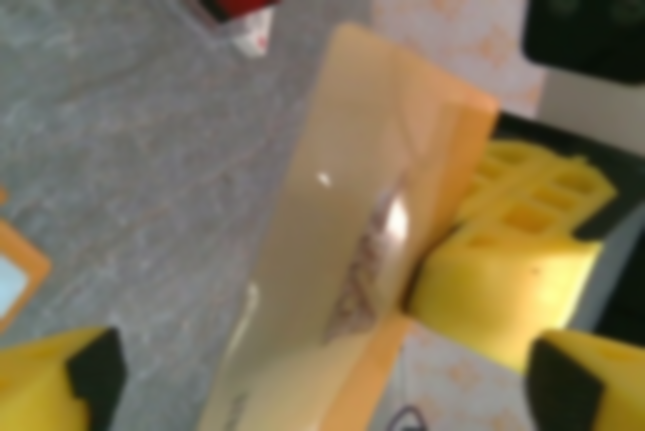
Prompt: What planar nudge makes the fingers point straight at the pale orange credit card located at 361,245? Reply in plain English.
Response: Needs 0.006 m right and 0.026 m up to point at the pale orange credit card located at 361,245.

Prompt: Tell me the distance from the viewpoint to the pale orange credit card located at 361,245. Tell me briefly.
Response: Roughly 0.080 m from the viewpoint.

